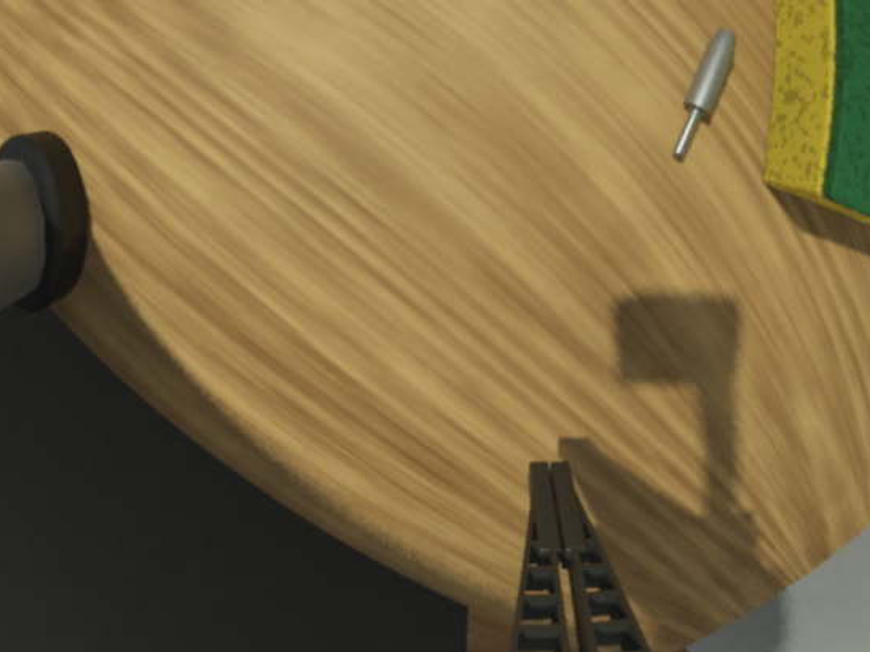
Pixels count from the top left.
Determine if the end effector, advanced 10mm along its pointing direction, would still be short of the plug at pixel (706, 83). Yes
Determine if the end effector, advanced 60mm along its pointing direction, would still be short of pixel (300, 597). Yes
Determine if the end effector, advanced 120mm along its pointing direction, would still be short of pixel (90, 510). No
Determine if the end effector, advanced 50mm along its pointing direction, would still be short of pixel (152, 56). No
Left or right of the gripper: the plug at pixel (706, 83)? Right
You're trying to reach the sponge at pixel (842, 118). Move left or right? Right
